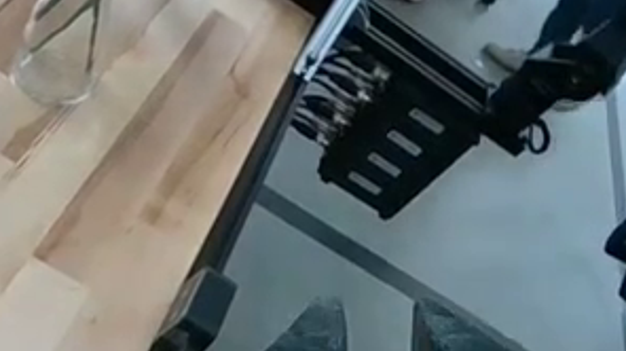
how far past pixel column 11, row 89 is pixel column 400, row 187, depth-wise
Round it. Roughly 0.36 metres.
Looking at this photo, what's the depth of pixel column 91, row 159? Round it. About 0.50 metres.
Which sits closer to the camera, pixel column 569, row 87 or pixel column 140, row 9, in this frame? The nearer one is pixel column 140, row 9.
